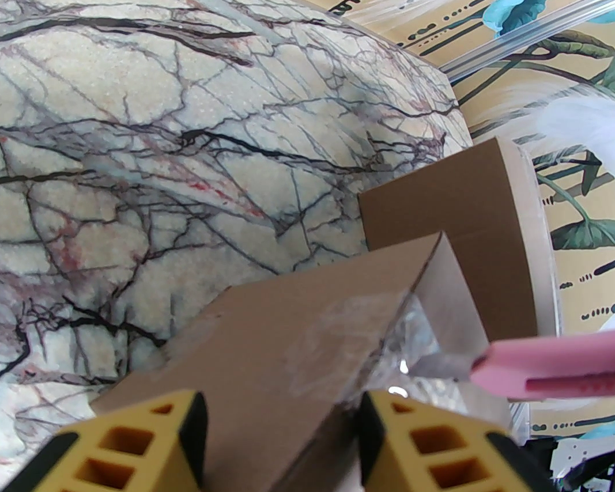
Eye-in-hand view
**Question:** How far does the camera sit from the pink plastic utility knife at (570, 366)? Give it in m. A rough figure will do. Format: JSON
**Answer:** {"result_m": 0.07}

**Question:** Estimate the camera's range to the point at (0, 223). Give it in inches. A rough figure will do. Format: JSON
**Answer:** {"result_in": 6}

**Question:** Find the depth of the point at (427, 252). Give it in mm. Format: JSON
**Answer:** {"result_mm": 146}

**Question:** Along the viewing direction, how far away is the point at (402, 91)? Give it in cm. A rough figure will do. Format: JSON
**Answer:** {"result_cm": 55}

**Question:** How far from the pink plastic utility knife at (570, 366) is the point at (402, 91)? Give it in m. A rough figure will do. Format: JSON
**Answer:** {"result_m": 0.56}

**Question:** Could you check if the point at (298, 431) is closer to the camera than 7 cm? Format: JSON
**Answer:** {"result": false}

